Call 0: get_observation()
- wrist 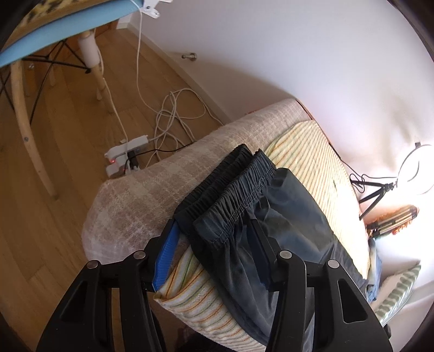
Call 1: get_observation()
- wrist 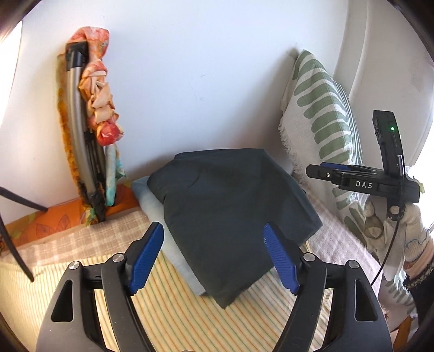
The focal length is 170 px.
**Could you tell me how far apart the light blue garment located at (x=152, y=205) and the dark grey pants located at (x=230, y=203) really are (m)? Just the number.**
0.137

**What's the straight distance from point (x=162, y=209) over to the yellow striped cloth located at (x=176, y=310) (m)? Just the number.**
0.170

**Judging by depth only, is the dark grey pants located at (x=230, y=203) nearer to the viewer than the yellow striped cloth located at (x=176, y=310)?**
No

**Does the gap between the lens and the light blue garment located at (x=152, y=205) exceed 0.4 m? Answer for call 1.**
No

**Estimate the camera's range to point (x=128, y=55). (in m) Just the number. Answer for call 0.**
0.665

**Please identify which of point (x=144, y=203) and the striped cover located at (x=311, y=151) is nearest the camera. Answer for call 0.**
point (x=144, y=203)

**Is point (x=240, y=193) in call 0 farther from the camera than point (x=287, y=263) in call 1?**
Yes

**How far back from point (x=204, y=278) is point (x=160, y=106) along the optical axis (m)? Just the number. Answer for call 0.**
0.540

